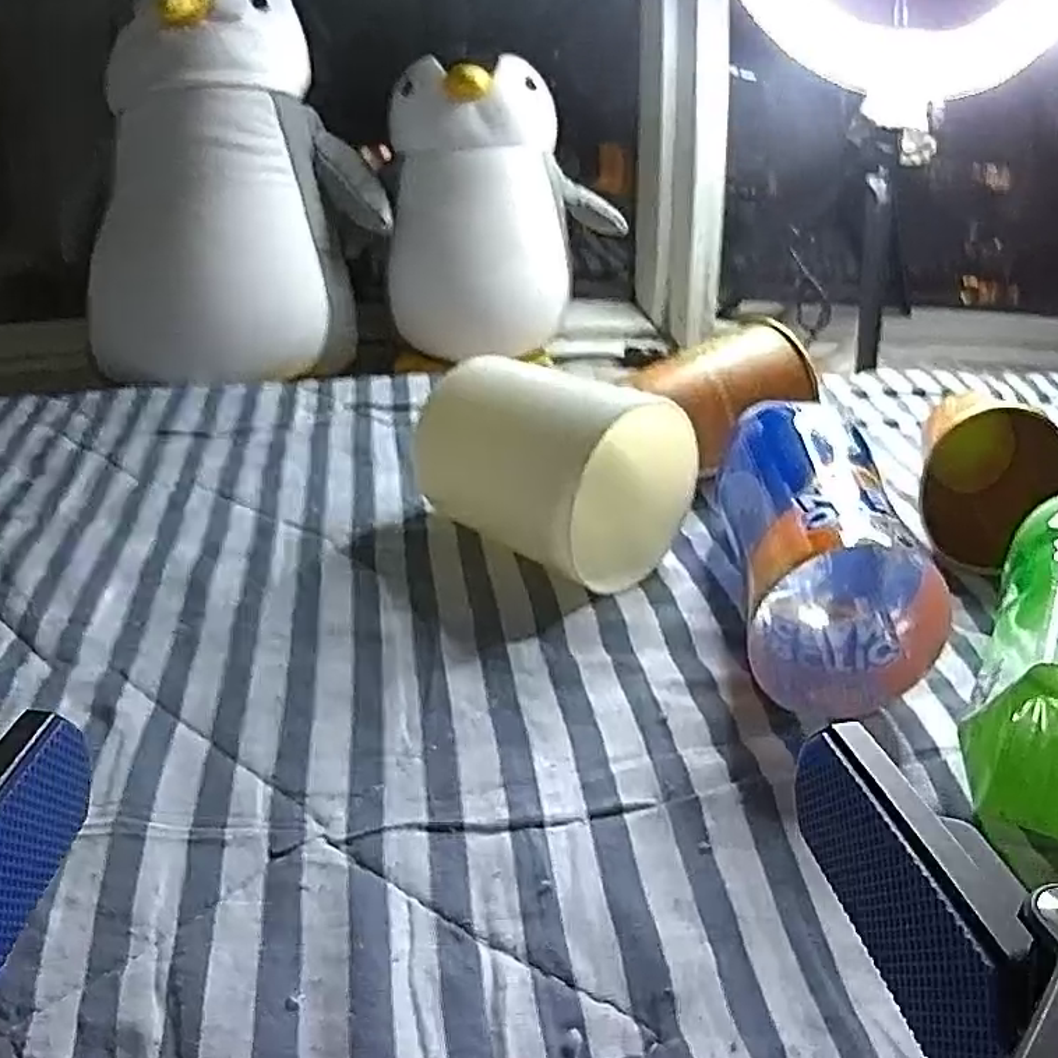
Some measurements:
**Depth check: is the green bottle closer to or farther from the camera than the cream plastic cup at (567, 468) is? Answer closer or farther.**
closer

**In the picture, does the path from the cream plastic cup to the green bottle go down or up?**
down

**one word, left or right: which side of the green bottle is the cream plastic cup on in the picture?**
left

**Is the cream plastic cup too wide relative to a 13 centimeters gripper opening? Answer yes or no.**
no

